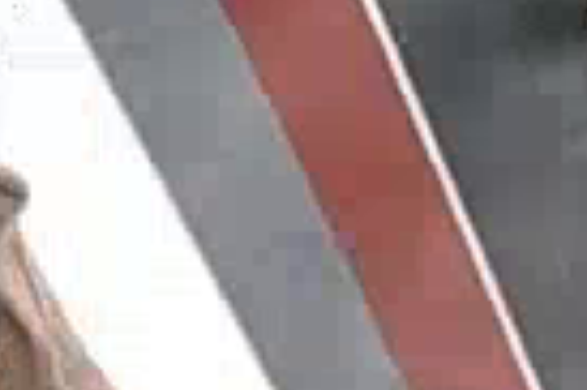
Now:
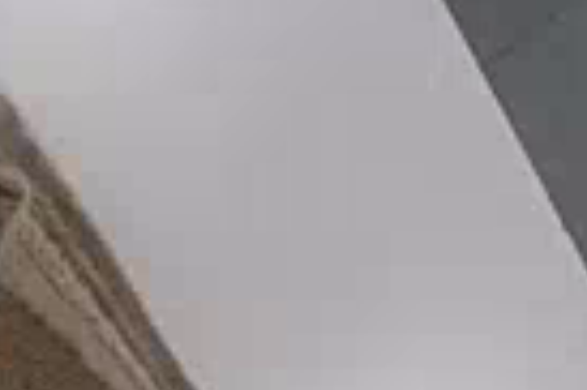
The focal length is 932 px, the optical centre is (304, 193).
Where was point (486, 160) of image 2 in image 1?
[83, 81]
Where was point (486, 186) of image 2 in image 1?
[83, 98]
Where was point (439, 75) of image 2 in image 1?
[50, 20]
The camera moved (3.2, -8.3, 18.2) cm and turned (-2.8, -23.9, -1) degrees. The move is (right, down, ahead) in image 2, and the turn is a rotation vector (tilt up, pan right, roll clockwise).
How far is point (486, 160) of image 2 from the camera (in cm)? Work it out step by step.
Match in image 1: (83, 81)
Lens distortion: small
Corrected for the turn = (83, 81) rotated by (2.8, 23.9, 1) degrees = (480, 35)
Shift in y = 35 − 160 = -125 px
Pixels from centre = 35 − 193 = -158 px
Depth = (focal length × move down − pixels from centre × move ahead) ÷ shift = (932 × (-8.3) − (-158) × 18.2) ÷ (-125) = (-7735.6 − (-2875.6)) ÷ (-125) = -4860 ÷ (-125) = 38.9 cm
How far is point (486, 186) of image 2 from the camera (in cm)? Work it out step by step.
Match in image 1: (83, 98)
Lens distortion: small
Corrected for the turn = (83, 98) rotated by (2.8, 23.9, 1) degrees = (480, 52)
Shift in y = 52 − 186 = -134 px
Pixels from centre = 52 − 193 = -141 px
Depth = (focal length × move down − pixels from centre × move ahead) ÷ shift = (932 × (-8.3) − (-141) × 18.2) ÷ (-134) = (-7735.6 − (-2566.2)) ÷ (-134) = -5169.4 ÷ (-134) = 38.6 cm
